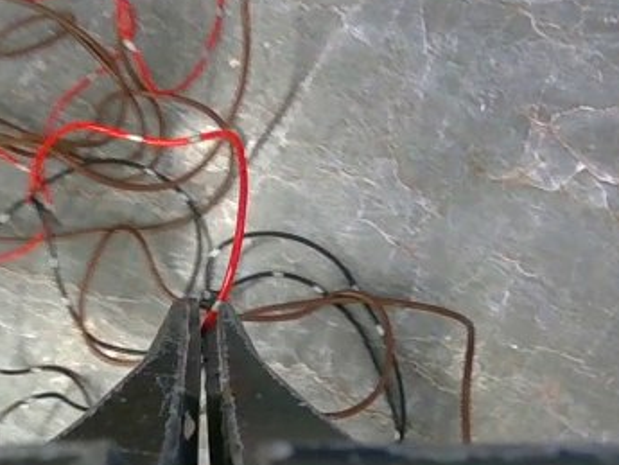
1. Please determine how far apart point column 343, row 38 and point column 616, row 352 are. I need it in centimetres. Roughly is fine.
Looks like 11 cm.
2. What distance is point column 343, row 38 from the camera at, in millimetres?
Depth: 204 mm.
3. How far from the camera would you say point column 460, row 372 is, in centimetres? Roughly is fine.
I'd estimate 20 cm.
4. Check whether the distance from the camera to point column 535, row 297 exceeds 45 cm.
No
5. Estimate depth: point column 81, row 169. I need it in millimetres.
The camera is 213 mm from point column 81, row 169.
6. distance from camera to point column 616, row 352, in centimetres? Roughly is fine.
20 cm.
